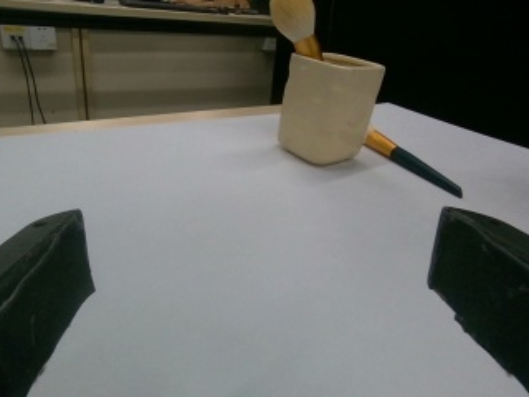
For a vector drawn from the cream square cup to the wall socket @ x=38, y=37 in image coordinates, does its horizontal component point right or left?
left
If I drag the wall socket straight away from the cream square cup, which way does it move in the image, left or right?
left
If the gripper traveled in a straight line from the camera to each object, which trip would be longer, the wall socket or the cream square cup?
the wall socket
